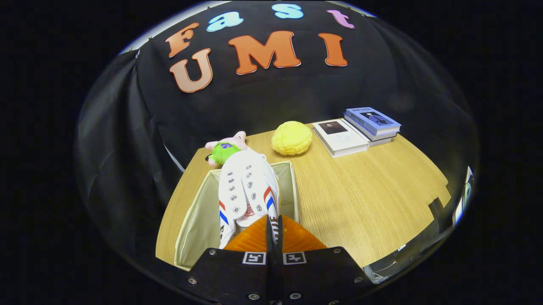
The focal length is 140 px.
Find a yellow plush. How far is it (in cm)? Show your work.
Pixel: (291, 139)
Endpoints: (272, 138), (311, 138)
Size in the image = 311 - 272 = 39 px
Actual size ≈ 14.5 cm
Depth = focal length · actual size / size in the image = 140 · 14.5 / 39 = 52.1 cm
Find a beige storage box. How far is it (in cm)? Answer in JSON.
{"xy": [198, 238], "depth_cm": 19.0}
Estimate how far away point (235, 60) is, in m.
0.540
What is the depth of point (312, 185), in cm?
39.5
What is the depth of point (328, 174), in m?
0.416
